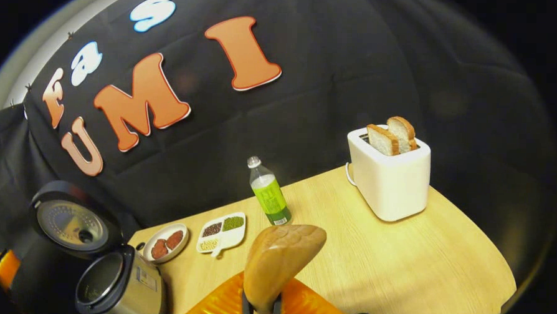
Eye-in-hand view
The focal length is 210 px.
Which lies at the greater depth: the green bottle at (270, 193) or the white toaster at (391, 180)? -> the green bottle
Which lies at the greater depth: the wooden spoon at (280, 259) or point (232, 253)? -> point (232, 253)
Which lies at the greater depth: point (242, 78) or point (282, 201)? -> point (242, 78)
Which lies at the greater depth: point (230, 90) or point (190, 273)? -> point (230, 90)
